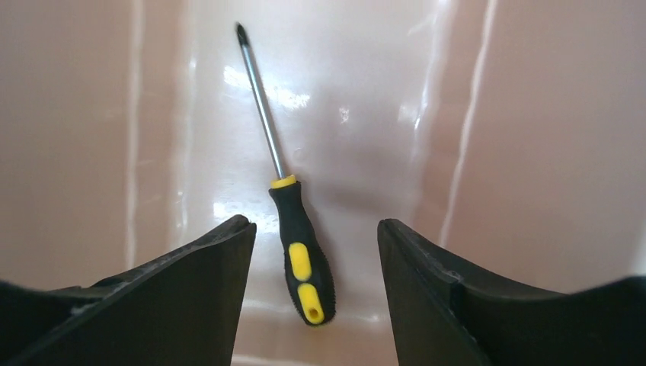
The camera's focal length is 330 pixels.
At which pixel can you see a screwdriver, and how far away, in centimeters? [295, 229], 20.6 cm
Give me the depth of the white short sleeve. I don't see any white short sleeve in this image.
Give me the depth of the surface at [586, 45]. Maybe 11.8 cm.
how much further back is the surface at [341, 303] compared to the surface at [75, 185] Depth difference is 9.8 cm.
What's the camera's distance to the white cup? I'd need a view that shows the white cup, and this one doesn't.
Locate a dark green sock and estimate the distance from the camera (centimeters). I don't see a dark green sock.
